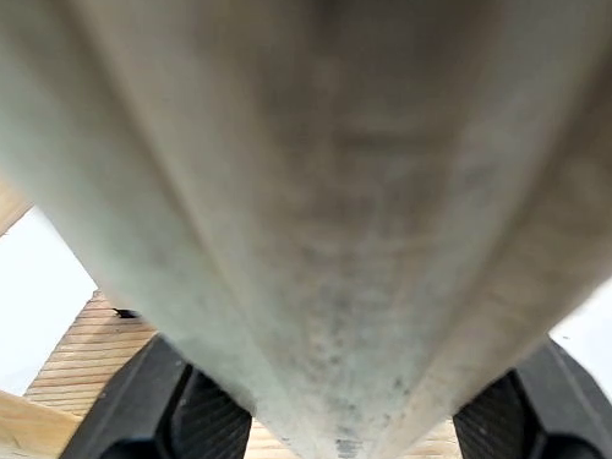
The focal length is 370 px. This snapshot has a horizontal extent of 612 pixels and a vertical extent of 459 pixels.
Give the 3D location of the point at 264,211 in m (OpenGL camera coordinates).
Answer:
(-0.004, 0.002, -0.041)

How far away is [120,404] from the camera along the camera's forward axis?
0.196ft

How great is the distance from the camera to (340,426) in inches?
2.82

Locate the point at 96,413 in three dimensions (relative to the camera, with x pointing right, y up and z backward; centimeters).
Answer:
(-3.2, -2.9, -6.0)

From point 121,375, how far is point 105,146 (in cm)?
4.2

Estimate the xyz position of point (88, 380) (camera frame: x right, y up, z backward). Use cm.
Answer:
(-9.8, -6.8, -17.4)

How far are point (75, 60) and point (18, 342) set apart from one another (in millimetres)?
305

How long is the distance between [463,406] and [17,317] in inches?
12.78

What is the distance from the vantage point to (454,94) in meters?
0.033

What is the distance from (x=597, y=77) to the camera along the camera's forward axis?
0.104 ft

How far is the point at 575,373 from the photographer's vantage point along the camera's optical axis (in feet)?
0.185

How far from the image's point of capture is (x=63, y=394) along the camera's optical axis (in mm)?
171

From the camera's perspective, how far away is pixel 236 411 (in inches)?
2.90

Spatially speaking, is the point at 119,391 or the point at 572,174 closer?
the point at 572,174

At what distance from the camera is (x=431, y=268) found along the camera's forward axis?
0.044 metres

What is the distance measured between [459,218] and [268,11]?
2.7 centimetres

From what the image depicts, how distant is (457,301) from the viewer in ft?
0.156

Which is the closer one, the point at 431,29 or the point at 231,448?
the point at 431,29

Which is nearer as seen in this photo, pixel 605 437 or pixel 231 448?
pixel 605 437

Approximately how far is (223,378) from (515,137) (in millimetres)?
59
